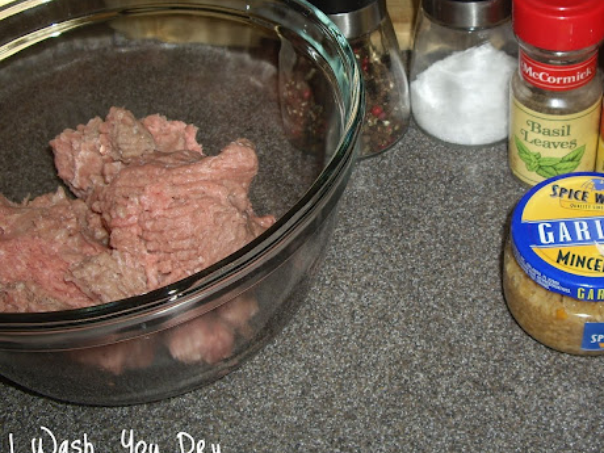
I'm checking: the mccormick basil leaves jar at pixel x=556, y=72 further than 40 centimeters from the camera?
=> yes
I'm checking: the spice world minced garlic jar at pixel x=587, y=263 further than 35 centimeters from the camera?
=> yes
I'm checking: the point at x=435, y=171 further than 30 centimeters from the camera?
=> yes
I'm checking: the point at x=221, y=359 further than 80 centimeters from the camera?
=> no
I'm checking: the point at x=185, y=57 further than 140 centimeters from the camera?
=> no
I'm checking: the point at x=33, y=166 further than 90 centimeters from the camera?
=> no
